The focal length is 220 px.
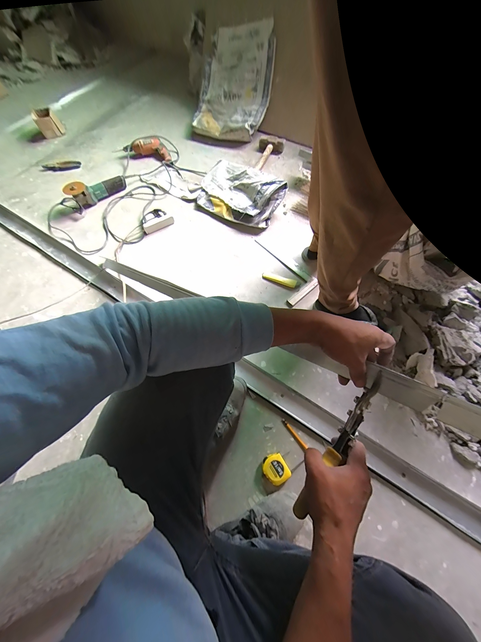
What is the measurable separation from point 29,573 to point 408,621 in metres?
0.396

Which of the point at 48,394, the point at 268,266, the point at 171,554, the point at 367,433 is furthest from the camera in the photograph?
the point at 268,266

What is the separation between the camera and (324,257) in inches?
24.48

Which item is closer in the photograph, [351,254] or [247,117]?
[351,254]

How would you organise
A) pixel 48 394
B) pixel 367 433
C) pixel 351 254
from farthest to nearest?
pixel 367 433, pixel 351 254, pixel 48 394

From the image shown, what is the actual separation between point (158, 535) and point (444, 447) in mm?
818

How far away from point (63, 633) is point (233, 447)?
56.5 cm

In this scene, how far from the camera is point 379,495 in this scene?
600mm

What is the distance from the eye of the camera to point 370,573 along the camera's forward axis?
11.51 inches

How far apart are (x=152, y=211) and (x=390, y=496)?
1423mm

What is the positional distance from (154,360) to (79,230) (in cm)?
125.9

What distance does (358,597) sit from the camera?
27.3cm

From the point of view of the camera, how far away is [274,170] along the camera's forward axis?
3.854 ft

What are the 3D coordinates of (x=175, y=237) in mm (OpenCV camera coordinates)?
(-312, -400, 1052)

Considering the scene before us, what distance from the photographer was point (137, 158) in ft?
4.176

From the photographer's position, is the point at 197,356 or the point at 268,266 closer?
the point at 197,356

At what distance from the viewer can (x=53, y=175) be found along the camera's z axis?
127.9 centimetres

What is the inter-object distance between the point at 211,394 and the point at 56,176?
1.670 m

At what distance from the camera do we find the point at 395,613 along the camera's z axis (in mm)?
257

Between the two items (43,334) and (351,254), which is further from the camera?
(351,254)

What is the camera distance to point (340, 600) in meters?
0.228

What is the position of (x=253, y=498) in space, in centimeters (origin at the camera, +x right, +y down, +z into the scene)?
(3.7, 50.5, 62.5)

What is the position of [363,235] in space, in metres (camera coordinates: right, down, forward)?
(0.267, -0.185, 0.477)
